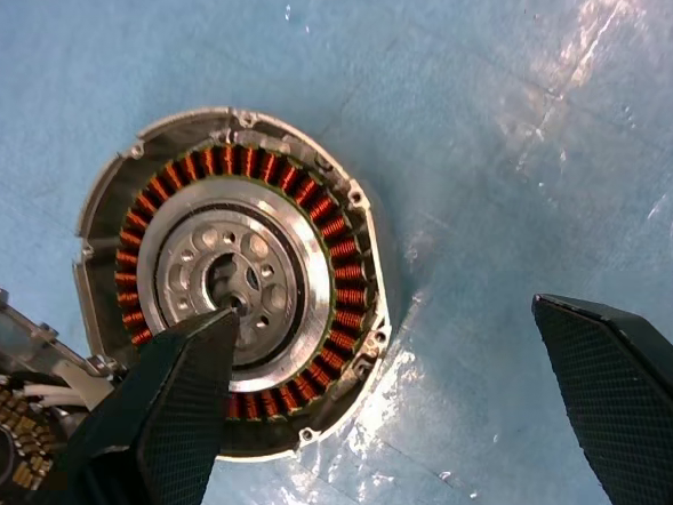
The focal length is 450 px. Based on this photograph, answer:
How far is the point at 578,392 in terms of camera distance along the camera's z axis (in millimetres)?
85

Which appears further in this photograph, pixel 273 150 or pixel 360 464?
pixel 360 464

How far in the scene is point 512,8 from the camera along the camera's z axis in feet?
0.40

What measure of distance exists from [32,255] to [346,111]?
13.0cm

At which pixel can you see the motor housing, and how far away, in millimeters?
(233, 280), 127 millimeters

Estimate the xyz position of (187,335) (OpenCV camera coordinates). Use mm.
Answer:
(-26, 15, 81)

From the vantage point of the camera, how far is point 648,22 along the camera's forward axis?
0.11 metres

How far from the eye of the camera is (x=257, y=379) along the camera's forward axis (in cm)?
12.7

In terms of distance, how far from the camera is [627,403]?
0.227ft

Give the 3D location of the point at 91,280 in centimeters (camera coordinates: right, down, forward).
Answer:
(-6.9, 0.8, 12.8)

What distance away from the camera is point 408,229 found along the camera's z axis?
134 millimetres

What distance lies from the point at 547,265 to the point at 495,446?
0.06 meters

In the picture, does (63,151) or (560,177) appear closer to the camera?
(560,177)

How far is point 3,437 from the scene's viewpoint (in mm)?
100

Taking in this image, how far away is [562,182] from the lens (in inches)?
4.80

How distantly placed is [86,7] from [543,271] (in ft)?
0.56

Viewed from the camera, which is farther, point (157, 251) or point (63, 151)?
point (63, 151)

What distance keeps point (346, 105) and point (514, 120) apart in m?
0.05
